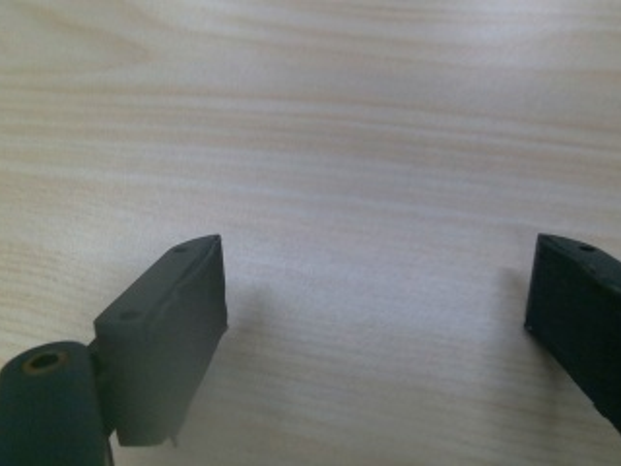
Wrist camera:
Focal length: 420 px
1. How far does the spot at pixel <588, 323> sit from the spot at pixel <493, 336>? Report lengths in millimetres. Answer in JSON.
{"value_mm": 38}
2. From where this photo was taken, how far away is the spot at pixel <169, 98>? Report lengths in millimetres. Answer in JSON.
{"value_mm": 146}
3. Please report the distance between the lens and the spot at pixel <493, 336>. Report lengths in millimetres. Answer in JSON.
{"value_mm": 107}
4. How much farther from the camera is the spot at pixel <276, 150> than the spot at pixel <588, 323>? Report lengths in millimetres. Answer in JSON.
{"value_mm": 63}
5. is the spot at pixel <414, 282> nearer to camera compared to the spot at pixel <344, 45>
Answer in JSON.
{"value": true}
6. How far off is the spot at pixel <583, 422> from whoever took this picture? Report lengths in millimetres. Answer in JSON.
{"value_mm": 98}
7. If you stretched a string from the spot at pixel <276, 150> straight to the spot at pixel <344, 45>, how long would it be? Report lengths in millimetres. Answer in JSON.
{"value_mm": 46}
